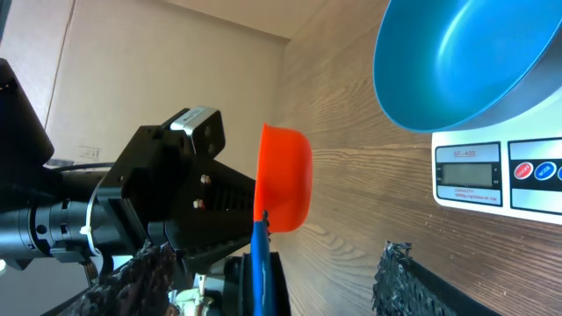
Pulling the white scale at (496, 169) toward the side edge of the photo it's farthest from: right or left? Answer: left
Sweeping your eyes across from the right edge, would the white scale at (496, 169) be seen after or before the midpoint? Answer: before
